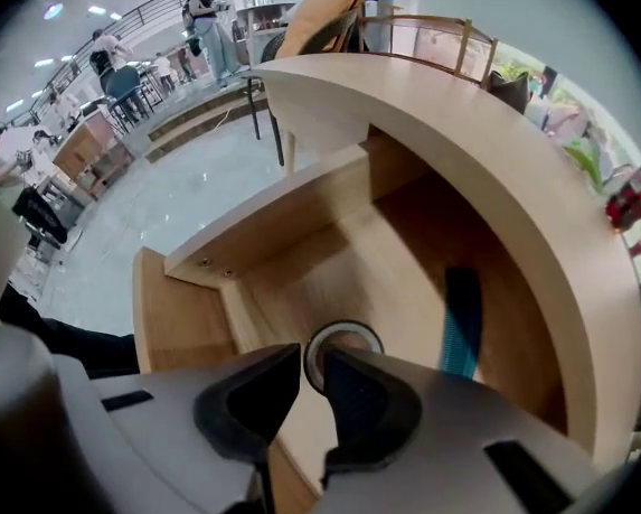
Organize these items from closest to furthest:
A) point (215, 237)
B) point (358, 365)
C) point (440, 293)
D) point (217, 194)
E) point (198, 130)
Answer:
point (358, 365) → point (215, 237) → point (440, 293) → point (217, 194) → point (198, 130)

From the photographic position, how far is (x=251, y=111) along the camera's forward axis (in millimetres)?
1125

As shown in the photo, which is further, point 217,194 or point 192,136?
point 192,136

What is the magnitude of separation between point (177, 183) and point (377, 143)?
127.2 centimetres

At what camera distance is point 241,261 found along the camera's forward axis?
0.437 ft

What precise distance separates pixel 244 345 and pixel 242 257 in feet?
0.254

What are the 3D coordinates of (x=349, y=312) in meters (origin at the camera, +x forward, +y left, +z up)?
(0.130, -0.024, -0.045)

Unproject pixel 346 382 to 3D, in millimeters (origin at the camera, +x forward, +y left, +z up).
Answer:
(73, -14, -63)

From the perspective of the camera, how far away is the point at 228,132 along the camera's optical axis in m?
1.022

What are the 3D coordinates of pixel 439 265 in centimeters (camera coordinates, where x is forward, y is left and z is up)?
(13.2, -10.4, -0.7)

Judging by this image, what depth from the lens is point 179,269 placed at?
0.105 m

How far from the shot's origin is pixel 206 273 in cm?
12.3

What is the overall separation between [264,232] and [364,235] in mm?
84

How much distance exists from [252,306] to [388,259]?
0.411ft

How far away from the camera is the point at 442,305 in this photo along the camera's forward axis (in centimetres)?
12.3

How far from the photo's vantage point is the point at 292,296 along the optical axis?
0.138 metres

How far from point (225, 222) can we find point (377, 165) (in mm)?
120

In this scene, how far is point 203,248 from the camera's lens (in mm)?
104

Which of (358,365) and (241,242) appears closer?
(358,365)

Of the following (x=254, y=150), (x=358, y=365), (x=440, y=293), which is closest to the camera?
(x=358, y=365)

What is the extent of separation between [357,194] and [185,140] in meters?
1.770

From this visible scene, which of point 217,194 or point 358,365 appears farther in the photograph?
point 217,194

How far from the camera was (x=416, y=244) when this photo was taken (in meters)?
0.140
